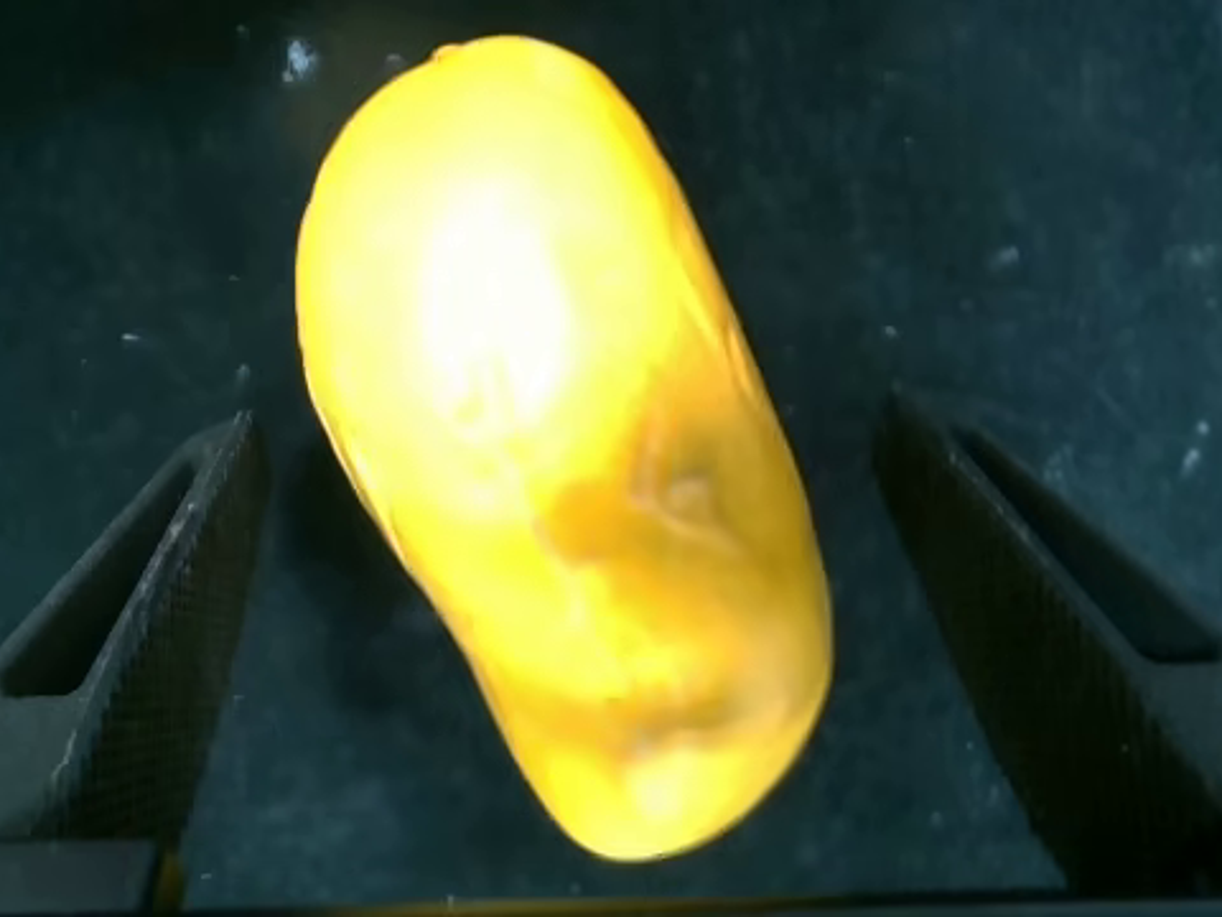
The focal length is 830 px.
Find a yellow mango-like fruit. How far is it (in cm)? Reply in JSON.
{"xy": [551, 421], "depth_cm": 8.4}
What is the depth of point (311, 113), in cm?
12.9
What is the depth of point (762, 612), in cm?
9.8
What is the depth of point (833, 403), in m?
0.14
